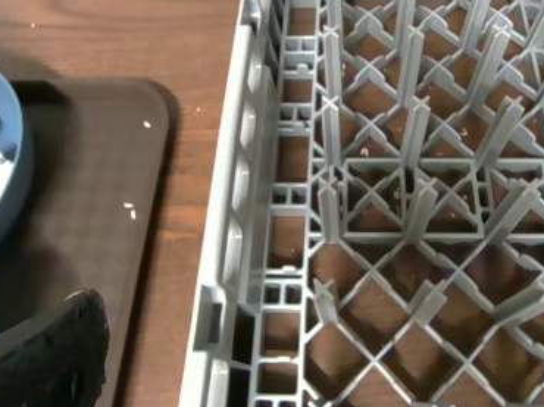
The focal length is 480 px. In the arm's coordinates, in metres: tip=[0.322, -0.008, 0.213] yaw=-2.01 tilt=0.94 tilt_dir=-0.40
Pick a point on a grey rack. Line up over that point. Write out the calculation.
Grey rack: at (515, 107)
Going straight down, the gripper lands at: (351, 393)
Gap right in the image ≈ 0.095 m
Gap up in the image ≈ 0.139 m
Image right, in the arm's axes = (cos(yaw), sin(yaw)) = (cos(-2.01), sin(-2.01)) = (-0.425, -0.905)
Image up, in the arm's axes = (-sin(yaw), cos(yaw)) = (0.905, -0.425)
Move = gap right × image right + gap up × image up = 0.095 × (-0.425, -0.905) + 0.139 × (0.905, -0.425) = (0.085, -0.145) m
New position = tip + move = (0.322, -0.008) + (0.085, -0.145) = (0.407, -0.153) m
Distance to move = √(0.085² + (-0.145)²) = 0.168 m
Already lined up (within 0.02 m)? 0.168 ≥ 0.02, so no
